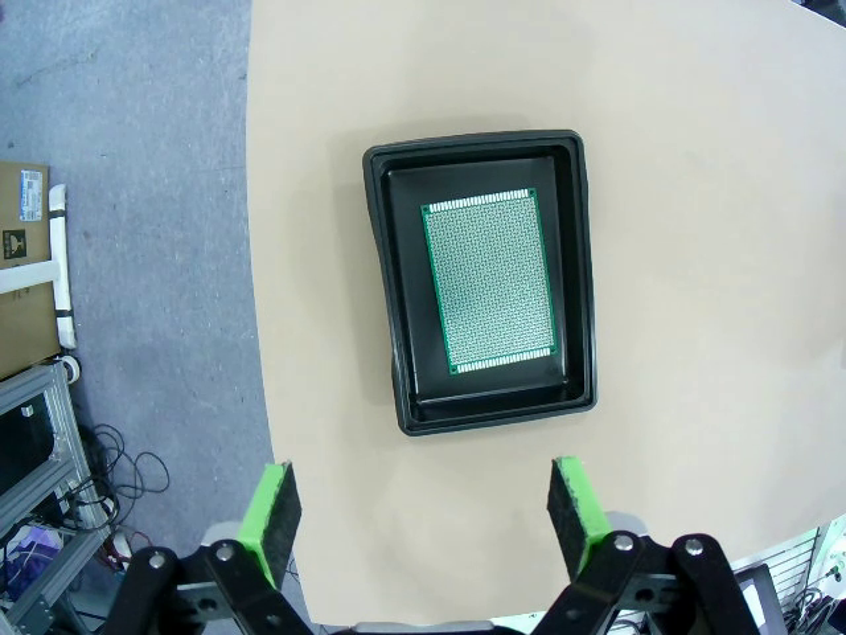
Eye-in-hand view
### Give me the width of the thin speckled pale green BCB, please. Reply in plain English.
Something like 0.079 m.

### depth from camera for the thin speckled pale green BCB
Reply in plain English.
Depth: 0.325 m.

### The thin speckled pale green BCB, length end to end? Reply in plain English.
That's around 0.120 m.

